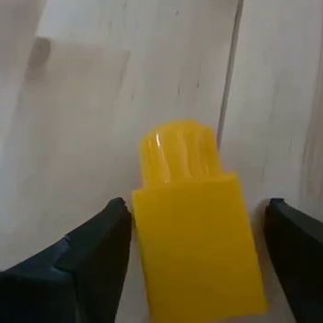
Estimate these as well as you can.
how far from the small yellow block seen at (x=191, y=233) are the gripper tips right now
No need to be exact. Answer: About 3 cm.
